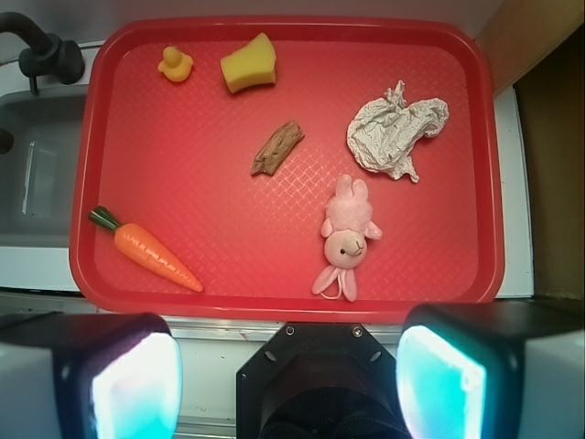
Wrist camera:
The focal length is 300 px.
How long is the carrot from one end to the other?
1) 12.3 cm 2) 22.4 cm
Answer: 1
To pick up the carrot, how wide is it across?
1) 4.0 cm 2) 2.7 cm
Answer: 2
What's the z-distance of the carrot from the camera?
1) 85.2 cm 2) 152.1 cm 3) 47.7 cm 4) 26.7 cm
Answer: 4
